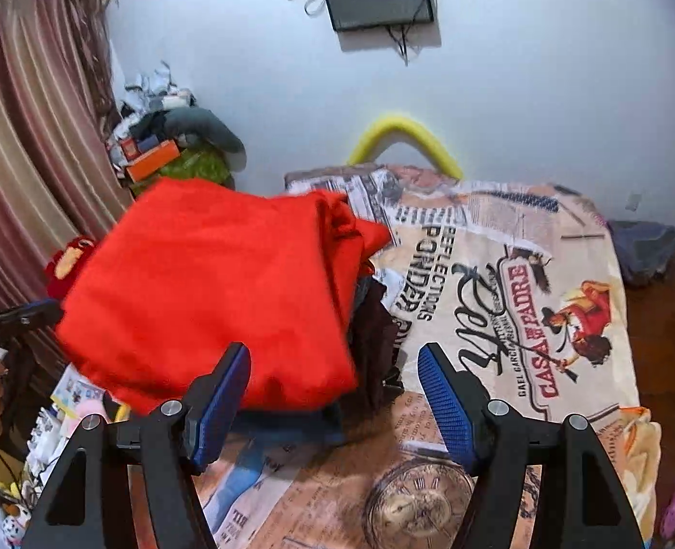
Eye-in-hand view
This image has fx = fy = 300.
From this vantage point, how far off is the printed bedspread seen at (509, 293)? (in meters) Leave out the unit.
0.451
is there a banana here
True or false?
false
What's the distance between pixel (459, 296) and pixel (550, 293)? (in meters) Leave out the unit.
0.186
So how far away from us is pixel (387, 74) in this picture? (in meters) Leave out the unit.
1.028
